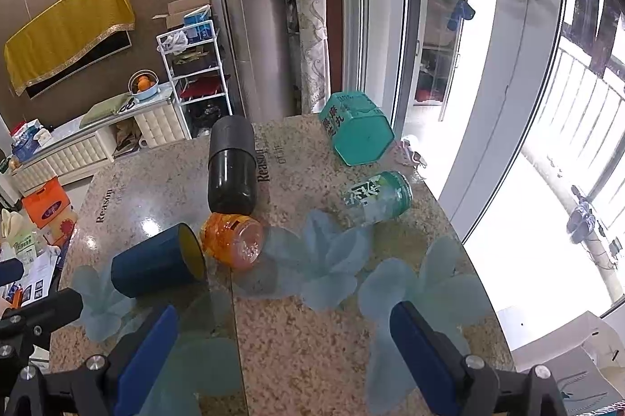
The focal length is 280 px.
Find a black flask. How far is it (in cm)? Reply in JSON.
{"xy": [231, 155], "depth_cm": 38.6}
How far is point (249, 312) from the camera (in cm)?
31.8
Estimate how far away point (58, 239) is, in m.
0.740
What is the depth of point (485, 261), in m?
0.734
